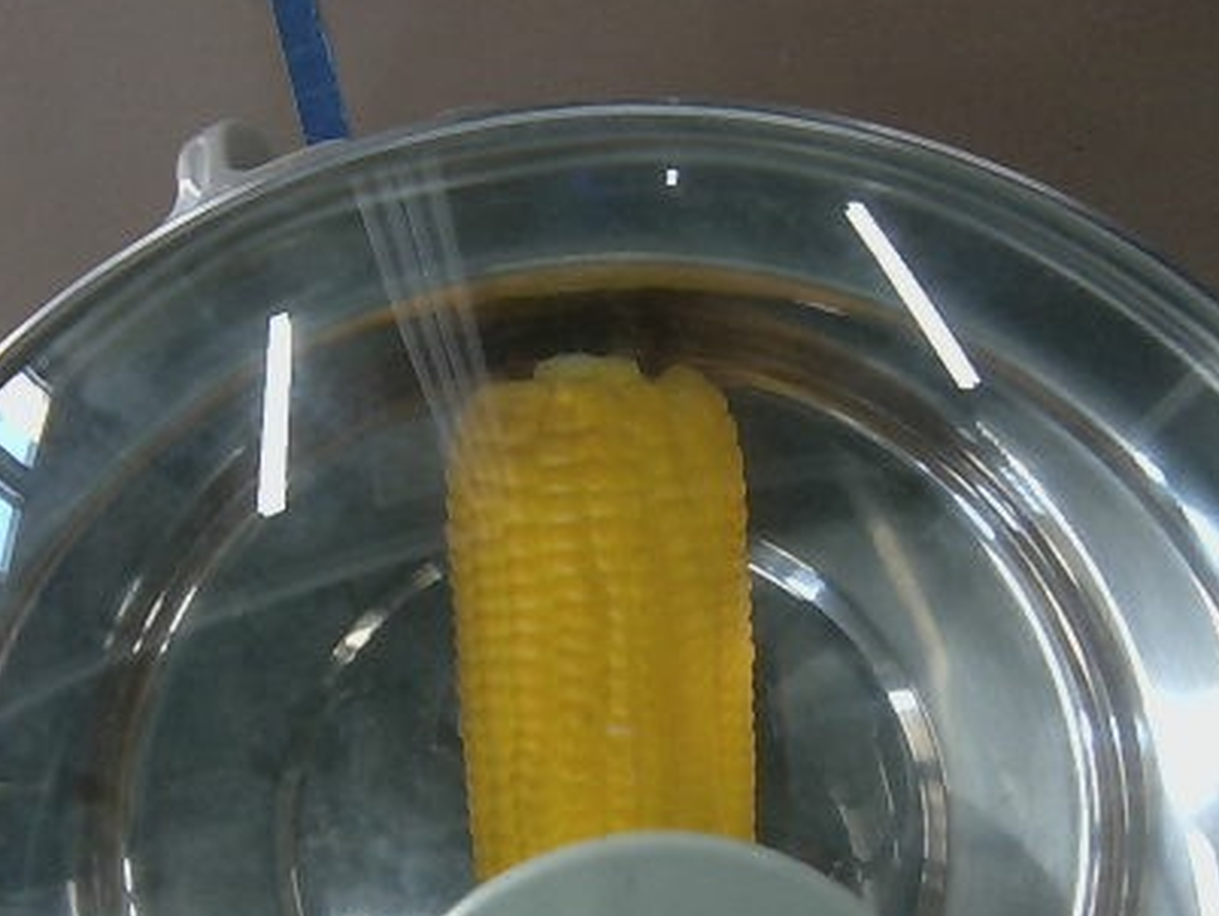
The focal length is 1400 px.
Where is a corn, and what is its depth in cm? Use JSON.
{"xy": [595, 471], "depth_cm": 22.1}
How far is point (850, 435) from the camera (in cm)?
25.7
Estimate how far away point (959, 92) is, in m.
0.31
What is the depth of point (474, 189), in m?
0.19
